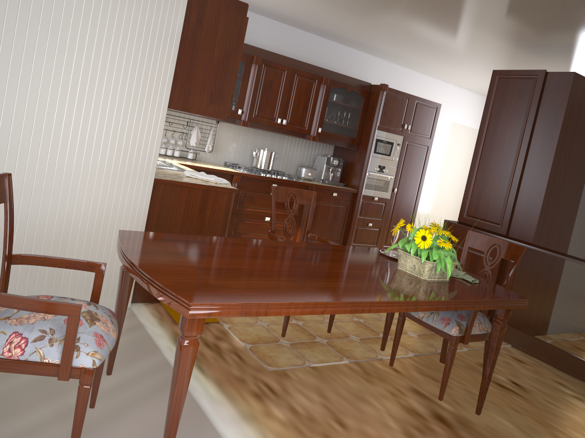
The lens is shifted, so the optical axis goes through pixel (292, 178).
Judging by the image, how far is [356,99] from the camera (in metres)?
5.66

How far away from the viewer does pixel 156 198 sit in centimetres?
319

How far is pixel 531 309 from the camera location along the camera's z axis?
13.8 ft

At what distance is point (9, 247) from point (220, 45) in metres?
2.04

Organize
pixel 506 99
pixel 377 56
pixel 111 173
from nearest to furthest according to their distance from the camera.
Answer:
1. pixel 111 173
2. pixel 506 99
3. pixel 377 56

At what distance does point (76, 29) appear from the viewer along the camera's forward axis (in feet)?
7.76

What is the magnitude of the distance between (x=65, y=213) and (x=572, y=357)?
11.3ft

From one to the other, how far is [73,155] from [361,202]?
3.84 m

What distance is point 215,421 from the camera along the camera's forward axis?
83.9 inches

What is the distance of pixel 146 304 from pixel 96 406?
121 cm

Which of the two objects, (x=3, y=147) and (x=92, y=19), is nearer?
(x=3, y=147)

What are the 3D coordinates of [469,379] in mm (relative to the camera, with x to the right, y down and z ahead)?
(1099, 1247, 3129)

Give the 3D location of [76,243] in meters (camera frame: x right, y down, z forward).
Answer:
(-1.13, 0.34, 2.65)

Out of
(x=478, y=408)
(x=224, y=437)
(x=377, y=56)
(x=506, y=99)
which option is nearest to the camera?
(x=224, y=437)

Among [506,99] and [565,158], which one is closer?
[565,158]

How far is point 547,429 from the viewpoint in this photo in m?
2.69

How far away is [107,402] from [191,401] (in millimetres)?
353

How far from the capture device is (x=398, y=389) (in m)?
2.79

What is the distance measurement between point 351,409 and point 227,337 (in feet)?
2.88

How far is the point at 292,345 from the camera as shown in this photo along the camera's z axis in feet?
10.0

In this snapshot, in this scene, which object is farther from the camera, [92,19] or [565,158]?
[565,158]

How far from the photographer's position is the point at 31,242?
2.40 meters

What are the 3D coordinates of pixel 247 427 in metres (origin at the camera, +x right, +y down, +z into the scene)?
(-0.19, 1.05, 2.14)
